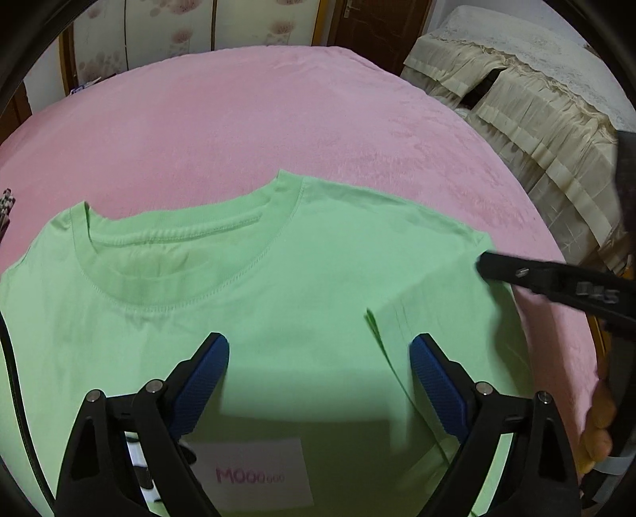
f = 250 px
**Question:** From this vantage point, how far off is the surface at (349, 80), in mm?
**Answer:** Roughly 366 mm.

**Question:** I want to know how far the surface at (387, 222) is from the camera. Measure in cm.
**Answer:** Roughly 15.0 cm.

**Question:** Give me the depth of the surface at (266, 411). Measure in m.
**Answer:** Depth: 0.089 m.

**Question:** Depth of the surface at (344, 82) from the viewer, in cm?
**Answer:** Roughly 35.0 cm from the viewpoint.

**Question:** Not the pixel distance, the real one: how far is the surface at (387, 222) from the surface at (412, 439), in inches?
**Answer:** 5.0 in or so.

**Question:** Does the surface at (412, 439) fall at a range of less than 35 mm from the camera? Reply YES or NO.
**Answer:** NO.

